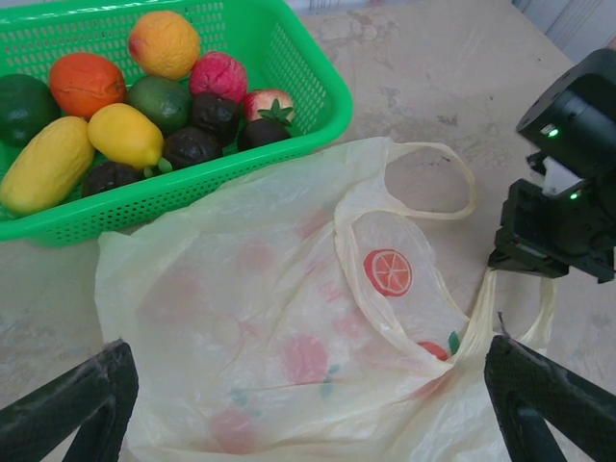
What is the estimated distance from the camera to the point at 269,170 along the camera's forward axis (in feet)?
1.236

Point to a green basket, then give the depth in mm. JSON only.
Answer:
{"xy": [318, 107], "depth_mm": 421}

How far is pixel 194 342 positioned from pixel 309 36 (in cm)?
35.0

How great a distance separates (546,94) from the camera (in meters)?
0.272

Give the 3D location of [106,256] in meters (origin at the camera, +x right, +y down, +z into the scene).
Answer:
(-0.172, 0.024, 0.325)

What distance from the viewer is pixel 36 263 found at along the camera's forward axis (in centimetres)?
35.6

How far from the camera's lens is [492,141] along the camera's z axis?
1.724ft

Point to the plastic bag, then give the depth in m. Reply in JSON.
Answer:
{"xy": [270, 319], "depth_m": 0.362}

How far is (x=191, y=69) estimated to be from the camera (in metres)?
0.432

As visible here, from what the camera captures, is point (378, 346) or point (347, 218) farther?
point (347, 218)

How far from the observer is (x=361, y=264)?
1.324 ft

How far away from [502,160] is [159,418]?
508 mm

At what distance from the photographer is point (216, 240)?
392 millimetres

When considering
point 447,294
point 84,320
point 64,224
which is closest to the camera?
point 64,224

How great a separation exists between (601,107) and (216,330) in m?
0.343

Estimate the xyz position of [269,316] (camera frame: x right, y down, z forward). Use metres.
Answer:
(-0.033, 0.085, 0.364)

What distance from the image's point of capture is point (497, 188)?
0.485 metres

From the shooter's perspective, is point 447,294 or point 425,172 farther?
point 425,172

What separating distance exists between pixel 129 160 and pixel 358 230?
25.1cm
